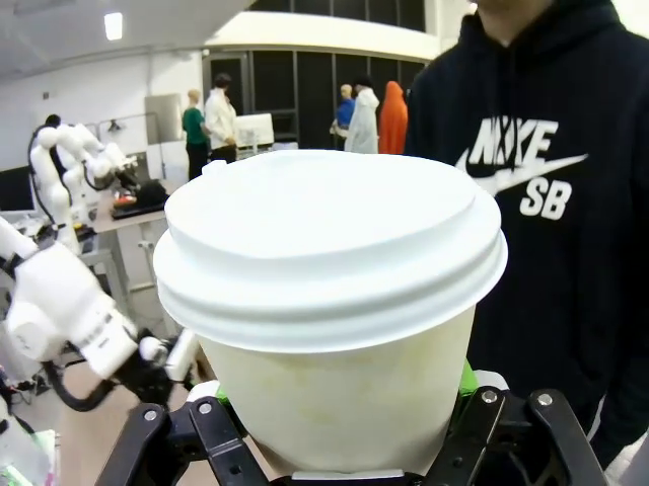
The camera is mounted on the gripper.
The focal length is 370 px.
The camera is separated from the spot at (265, 67) by 619 cm.
The Euclidean distance from the spot at (265, 67) to the spot at (178, 87) measures 163 cm.
The depth gap between the spot at (206, 15) and the farther spot at (178, 87) is 194 cm.
The spot at (161, 168) is at a depth of 585 cm.
